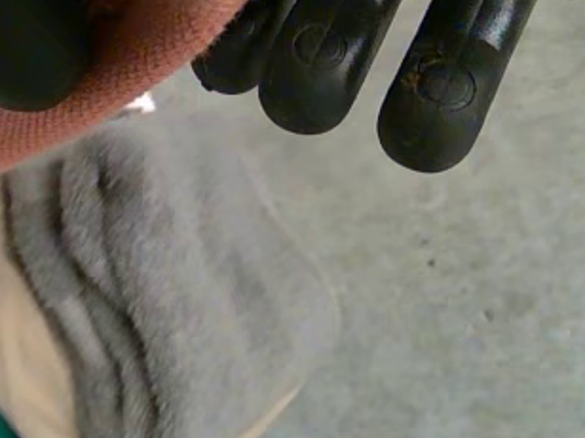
Report the depth value at pixel 401,54. (in millimeters) -> about 694 millimeters
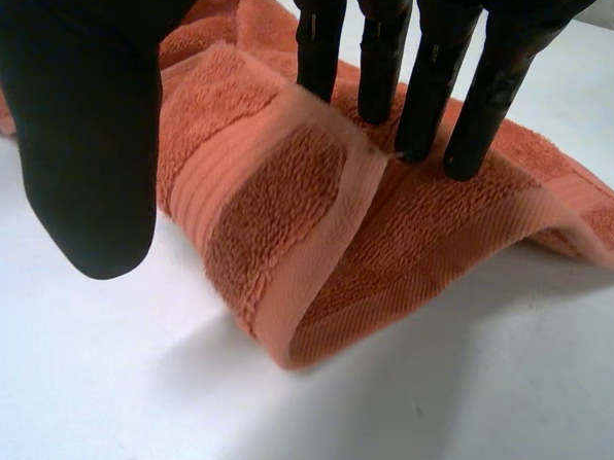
Report the depth value at pixel 585,304. (in millimeters) -> about 191 millimeters
